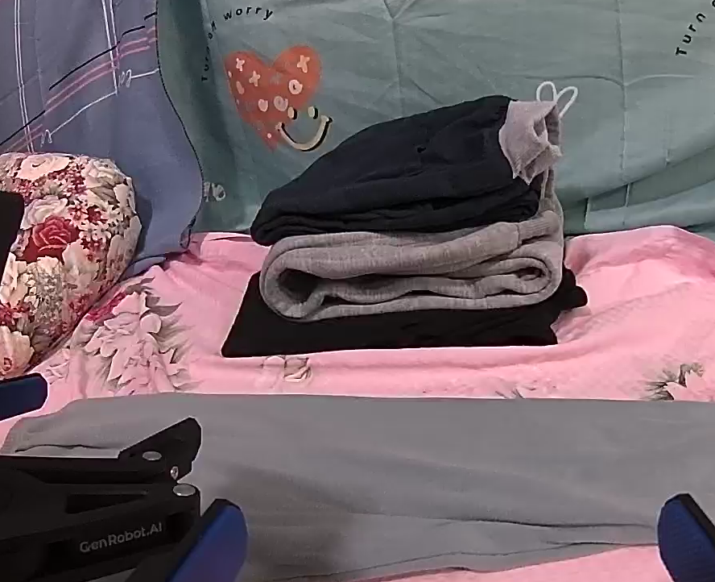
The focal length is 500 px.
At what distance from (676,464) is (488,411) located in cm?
12.7

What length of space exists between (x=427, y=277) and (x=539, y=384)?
0.118m

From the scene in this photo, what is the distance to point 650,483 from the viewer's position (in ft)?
0.734

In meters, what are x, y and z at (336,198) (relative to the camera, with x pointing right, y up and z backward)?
(-0.018, 0.072, -0.381)

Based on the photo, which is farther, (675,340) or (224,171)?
(224,171)

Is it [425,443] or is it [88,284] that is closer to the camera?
[425,443]

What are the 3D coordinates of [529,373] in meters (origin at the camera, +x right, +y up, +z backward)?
(0.122, -0.058, -0.333)

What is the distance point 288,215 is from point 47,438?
0.272 metres

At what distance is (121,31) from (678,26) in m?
0.732

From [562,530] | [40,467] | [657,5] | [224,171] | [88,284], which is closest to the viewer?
[40,467]

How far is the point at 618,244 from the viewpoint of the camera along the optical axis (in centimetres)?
42.0

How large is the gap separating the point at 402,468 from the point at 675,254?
34.2cm

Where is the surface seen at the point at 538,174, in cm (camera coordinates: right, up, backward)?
(12.9, 8.9, -34.0)

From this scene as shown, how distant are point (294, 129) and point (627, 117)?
384mm

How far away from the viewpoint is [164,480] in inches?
5.66

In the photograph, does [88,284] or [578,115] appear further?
[88,284]

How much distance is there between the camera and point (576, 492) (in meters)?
0.232

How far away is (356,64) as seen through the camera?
20.57 inches

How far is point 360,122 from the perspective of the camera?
550mm

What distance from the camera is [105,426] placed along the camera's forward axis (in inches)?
13.27

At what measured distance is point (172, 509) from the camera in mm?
125

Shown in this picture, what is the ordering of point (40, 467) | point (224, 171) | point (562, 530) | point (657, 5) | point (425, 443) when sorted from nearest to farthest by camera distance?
point (40, 467), point (562, 530), point (425, 443), point (657, 5), point (224, 171)

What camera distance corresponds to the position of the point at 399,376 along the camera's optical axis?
354 millimetres
